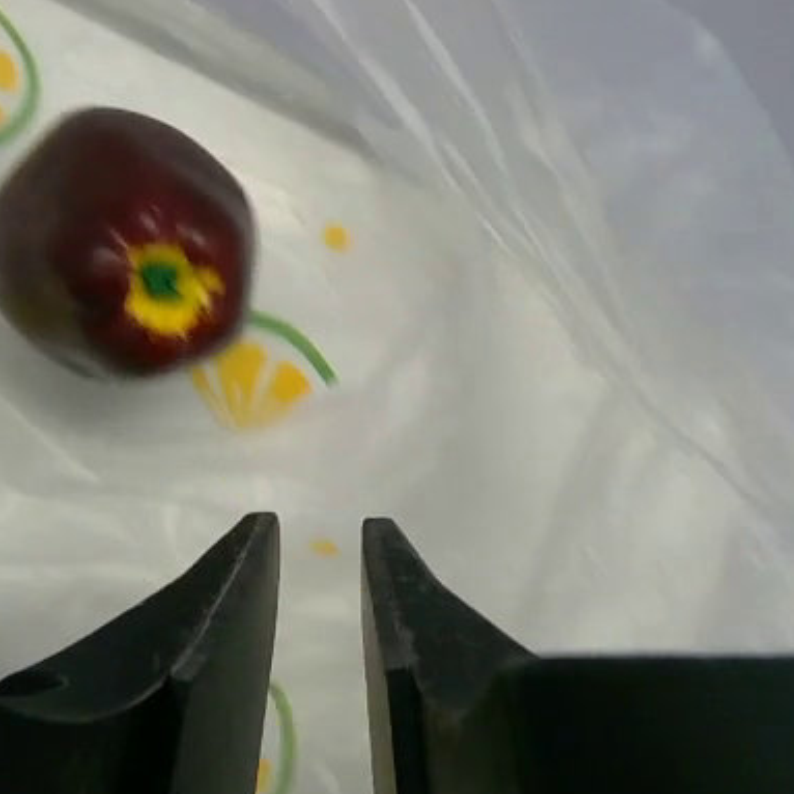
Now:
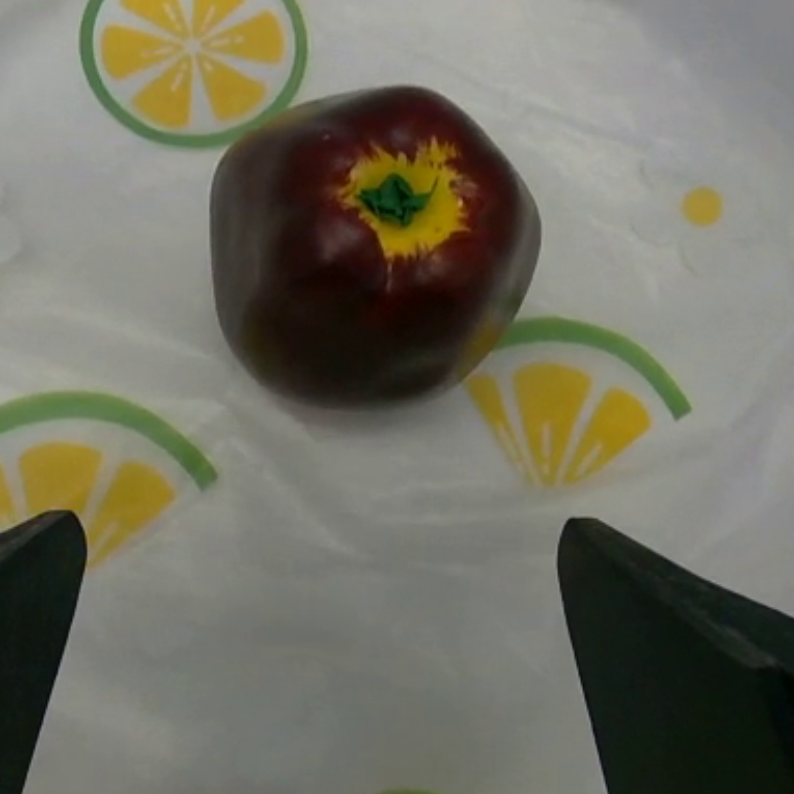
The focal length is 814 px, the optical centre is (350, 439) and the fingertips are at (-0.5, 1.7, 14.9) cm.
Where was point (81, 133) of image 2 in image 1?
out of view
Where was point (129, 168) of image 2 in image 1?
out of view
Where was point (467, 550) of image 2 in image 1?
[182, 476]
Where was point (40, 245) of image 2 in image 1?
out of view
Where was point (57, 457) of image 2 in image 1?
out of view
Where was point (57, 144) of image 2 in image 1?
out of view
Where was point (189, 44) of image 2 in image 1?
out of view
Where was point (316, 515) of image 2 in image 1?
[63, 451]
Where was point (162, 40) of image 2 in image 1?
out of view
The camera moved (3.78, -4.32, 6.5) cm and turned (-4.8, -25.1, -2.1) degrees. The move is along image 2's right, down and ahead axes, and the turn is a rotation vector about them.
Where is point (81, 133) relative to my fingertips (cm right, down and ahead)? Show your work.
Match in image 1: out of view, so can't triangulate
Depth ≈ 22.7 cm
Right of the camera = (x - centre x) · depth / focal length = (81 - 350) · 22.7 / 814 = -7.5 cm
Down from the camera = (y - centre y) · depth / focal length = (133 - 439) · 22.7 / 814 = -8.5 cm
Offset = (right, down, depth) - fingertips = (-7.5, -8.5, 22.7) - (-0.5, 1.7, 14.9) = (-7.0, -10.2, 7.8) cm
Between the fingers? no
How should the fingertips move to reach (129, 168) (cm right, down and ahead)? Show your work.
Match in image 1: out of view, so can't triangulate
Depth ≈ 23.3 cm
Right of the camera = (x - centre x) · depth / focal length = (129 - 350) · 23.3 / 814 = -6.3 cm
Down from the camera = (y - centre y) · depth / focal length = (168 - 439) · 23.3 / 814 = -7.8 cm
Offset = (right, down, depth) - fingertips = (-6.3, -7.8, 23.3) - (-0.5, 1.7, 14.9) = (-5.8, -9.5, 8.4) cm
Between the fingers? no
